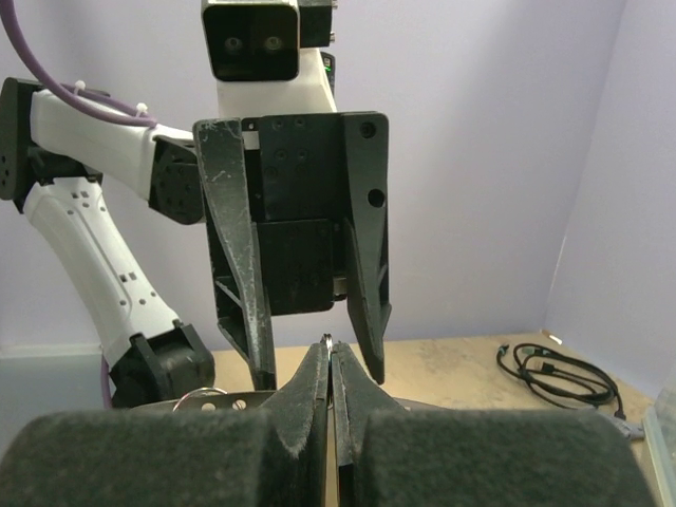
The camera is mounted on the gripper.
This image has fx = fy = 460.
> Can you see whether point (350, 367) or point (638, 437) is farther from the camera?
point (638, 437)
> Can you see whether point (305, 323) or point (43, 21) is farther from the camera?
point (305, 323)
> Can you see whether point (363, 170) or point (528, 167) is farther from the camera?
point (528, 167)
> the depth at point (261, 382)?
16.3 cm
